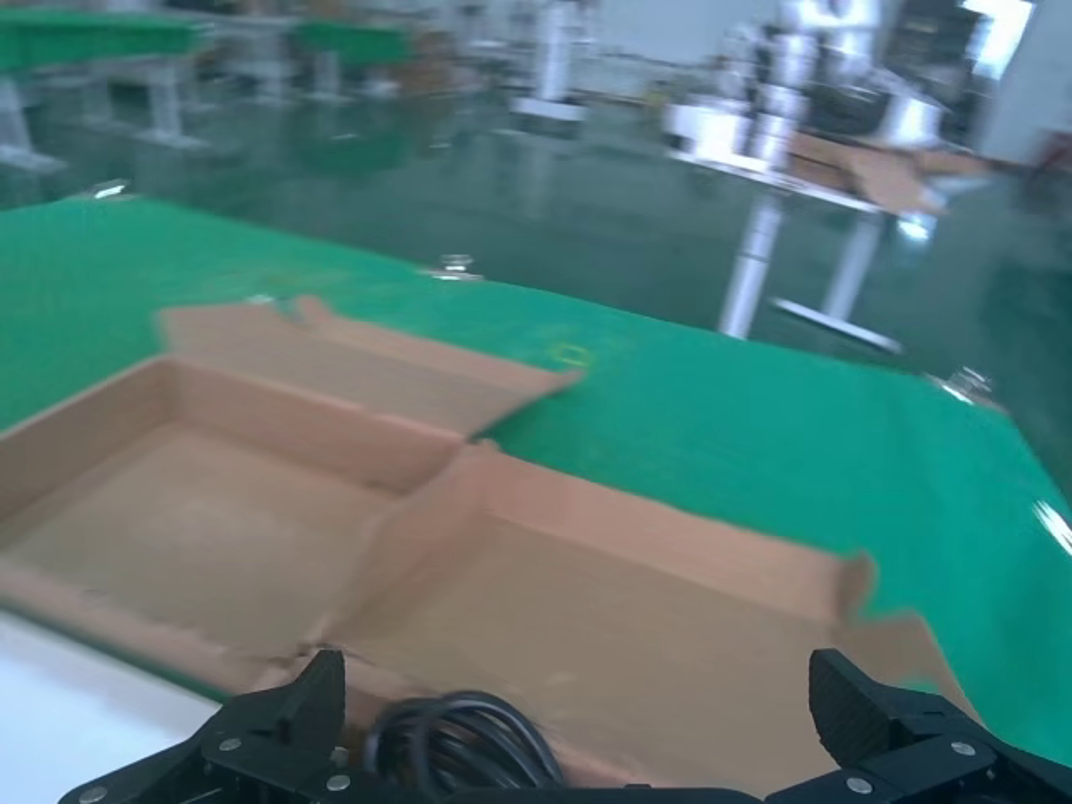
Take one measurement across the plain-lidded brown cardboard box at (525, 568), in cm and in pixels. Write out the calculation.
Actual span ~ 49.8 cm
Opposite edges: (25, 425), (958, 692)
Apparent span = sqrt((958 - 25)**2 + (692 - 425)**2) = 970 px
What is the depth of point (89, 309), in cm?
60.5
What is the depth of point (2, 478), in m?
0.365
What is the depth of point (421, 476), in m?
0.425
